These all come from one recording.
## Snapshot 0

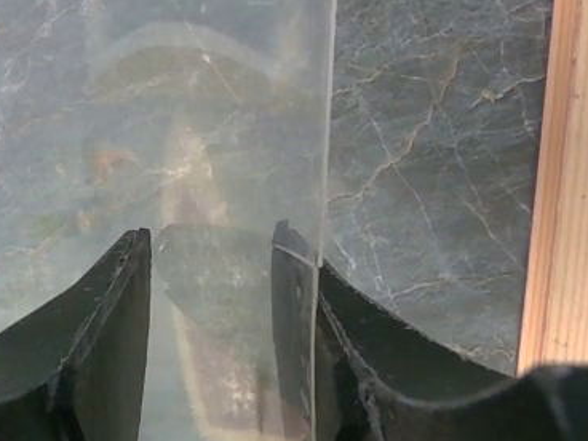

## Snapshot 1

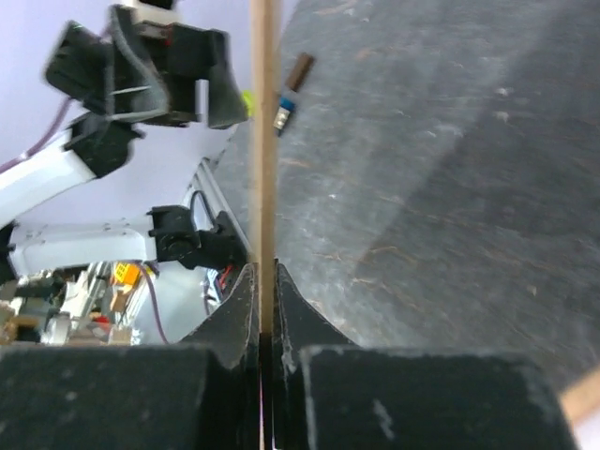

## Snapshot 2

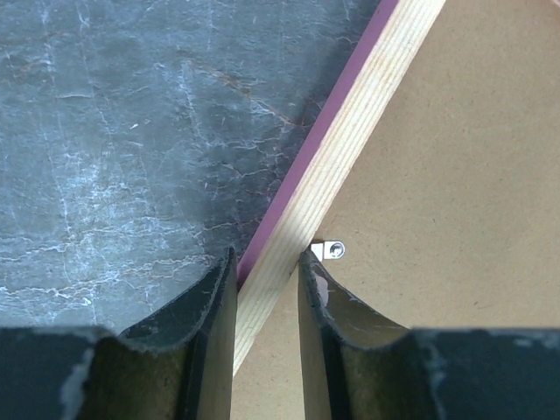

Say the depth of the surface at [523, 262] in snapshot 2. 19 cm
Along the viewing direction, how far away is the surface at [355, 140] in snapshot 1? 53 cm
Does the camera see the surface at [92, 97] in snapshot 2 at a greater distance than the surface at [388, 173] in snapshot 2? no
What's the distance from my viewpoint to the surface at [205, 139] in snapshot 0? 23 cm
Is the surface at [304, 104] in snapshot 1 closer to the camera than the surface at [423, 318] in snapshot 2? no
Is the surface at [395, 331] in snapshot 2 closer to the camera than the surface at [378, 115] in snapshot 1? yes
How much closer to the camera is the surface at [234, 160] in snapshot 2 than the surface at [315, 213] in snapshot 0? 8 cm
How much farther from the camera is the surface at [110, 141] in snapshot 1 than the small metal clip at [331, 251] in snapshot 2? 30 cm
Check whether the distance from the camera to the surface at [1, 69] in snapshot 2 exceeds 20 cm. no
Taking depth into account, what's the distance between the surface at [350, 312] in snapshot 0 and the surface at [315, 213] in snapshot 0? 13 cm
